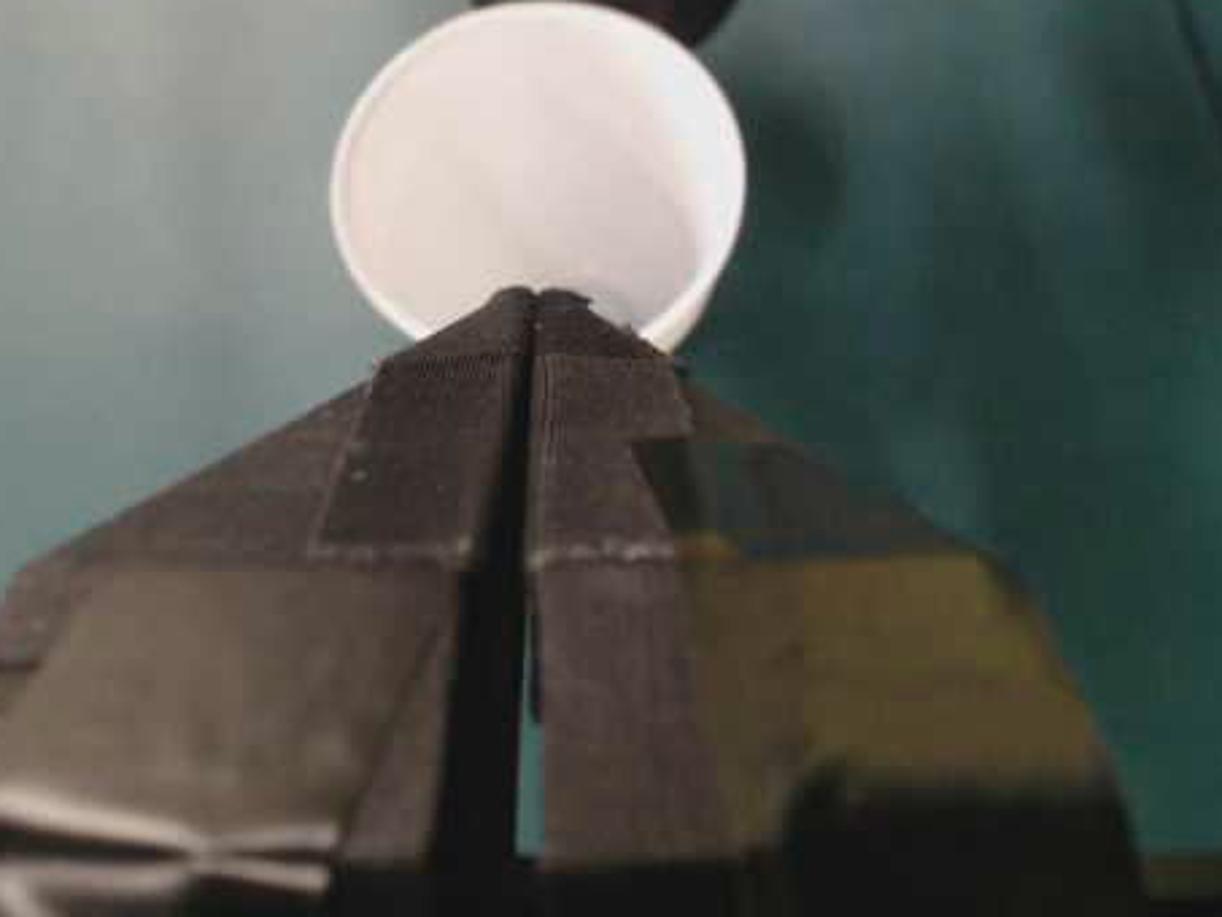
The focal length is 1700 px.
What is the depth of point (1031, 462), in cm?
35.8
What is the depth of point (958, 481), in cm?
35.7
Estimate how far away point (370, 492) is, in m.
0.077
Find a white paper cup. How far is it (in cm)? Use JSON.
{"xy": [543, 146], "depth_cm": 36.4}
